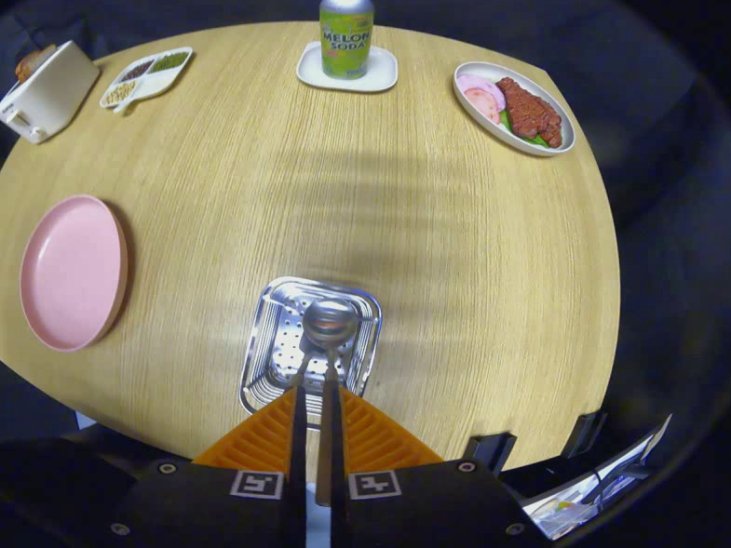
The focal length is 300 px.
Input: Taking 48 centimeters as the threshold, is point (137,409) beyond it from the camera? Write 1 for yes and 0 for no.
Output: 0
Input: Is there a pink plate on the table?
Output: Yes, there is a pink plate on the left side of the table.
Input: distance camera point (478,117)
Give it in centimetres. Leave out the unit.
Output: 31.5
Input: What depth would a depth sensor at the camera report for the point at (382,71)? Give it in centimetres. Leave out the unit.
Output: 33.7
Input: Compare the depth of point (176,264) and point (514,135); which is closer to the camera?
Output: point (176,264)
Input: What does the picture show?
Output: A gripper holds a metal utensil over a metal tray on a wooden table, with a pink plate, a drink can, a plate of food, a divided dish and a toaster around it.
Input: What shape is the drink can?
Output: Cylindrical.
